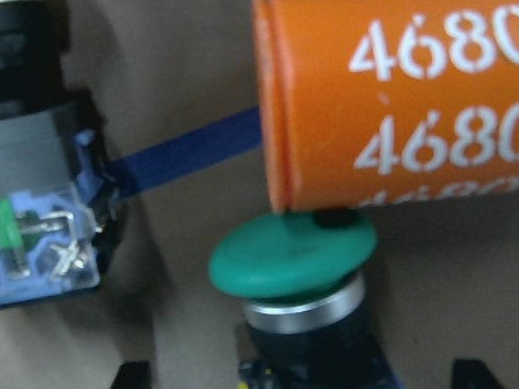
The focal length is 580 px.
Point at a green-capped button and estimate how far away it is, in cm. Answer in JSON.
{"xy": [277, 256], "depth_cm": 12.7}
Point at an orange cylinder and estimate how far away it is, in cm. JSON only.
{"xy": [493, 82], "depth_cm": 10.4}
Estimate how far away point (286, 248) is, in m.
0.129
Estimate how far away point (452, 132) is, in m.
0.105
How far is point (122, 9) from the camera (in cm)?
14.1
